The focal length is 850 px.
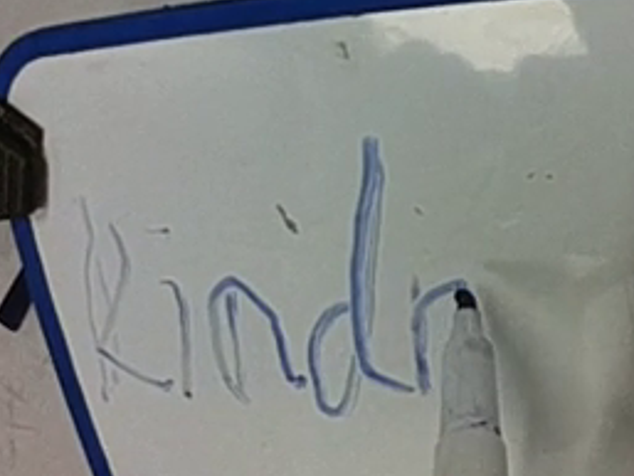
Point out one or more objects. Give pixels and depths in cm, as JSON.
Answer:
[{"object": "marker", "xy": [472, 442], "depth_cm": 11.5}]

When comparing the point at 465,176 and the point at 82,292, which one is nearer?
the point at 465,176

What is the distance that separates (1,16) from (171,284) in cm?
49.2

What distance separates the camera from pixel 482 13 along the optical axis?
138 mm

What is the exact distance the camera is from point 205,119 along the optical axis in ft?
0.538

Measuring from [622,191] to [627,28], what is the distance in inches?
1.16

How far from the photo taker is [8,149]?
17.8cm

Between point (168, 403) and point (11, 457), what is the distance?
0.205m

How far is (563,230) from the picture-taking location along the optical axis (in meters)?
0.149

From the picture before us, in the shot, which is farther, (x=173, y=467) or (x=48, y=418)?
(x=48, y=418)

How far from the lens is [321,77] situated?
152mm

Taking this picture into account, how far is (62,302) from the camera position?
0.641 ft

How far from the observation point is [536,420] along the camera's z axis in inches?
6.55

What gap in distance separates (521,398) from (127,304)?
88 mm

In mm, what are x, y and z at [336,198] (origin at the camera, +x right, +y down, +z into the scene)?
(4, -7, 161)

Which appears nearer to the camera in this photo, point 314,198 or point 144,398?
point 314,198

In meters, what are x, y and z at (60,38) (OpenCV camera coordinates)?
(-0.055, -0.040, 0.171)

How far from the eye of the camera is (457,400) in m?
0.127
